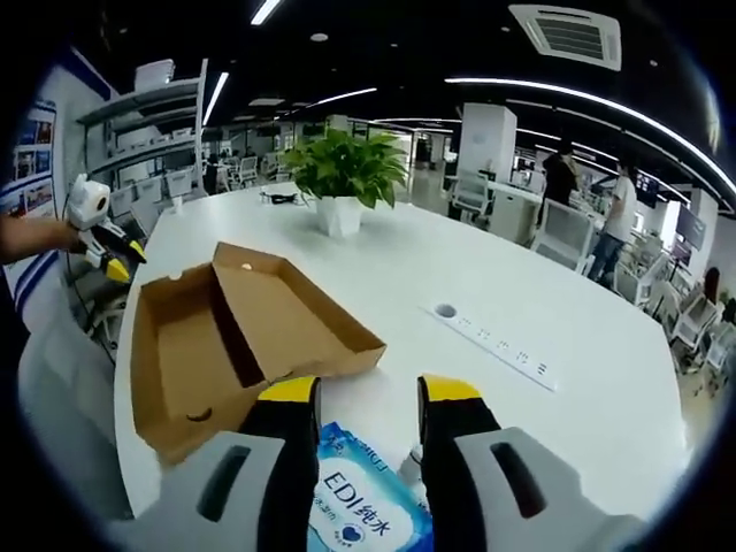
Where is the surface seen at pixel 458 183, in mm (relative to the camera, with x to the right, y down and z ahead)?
(1259, -1254, 3125)

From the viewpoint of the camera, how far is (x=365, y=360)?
0.902 ft

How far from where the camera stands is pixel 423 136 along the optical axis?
5.611 meters

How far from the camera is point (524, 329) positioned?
1.282 feet

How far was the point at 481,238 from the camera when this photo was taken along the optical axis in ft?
2.684

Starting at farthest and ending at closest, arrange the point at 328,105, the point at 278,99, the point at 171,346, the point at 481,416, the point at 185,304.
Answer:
the point at 328,105 → the point at 278,99 → the point at 185,304 → the point at 171,346 → the point at 481,416

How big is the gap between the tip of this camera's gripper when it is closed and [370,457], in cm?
12.5

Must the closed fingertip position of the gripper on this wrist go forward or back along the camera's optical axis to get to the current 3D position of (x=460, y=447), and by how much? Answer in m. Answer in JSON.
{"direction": "back", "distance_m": 0.074}

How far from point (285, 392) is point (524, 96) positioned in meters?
5.596

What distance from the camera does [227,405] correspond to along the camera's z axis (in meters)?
0.160

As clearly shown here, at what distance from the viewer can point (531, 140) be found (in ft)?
15.064

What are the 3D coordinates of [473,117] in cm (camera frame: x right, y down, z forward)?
(238.4, -353.9, 438.9)

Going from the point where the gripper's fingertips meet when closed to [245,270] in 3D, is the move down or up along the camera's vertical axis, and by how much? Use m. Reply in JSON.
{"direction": "up", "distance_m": 0.057}

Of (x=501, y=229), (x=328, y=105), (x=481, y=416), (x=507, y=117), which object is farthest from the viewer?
(x=328, y=105)

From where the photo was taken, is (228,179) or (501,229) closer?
(501,229)

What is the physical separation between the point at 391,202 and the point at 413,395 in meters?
0.572

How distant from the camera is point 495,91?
345.9 centimetres

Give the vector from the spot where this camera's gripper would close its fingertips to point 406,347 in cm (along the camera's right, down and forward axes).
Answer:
(4.6, 6.2, 23.0)

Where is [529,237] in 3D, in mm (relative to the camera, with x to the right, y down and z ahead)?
(2270, -486, 2881)

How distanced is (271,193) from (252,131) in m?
5.983

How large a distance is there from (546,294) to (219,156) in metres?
7.075

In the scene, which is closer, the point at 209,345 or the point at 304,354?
the point at 304,354

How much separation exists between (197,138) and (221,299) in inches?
81.18

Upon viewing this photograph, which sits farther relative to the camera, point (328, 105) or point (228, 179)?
point (328, 105)

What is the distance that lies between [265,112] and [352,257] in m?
6.993

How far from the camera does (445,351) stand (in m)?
0.350

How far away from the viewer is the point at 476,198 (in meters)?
2.908
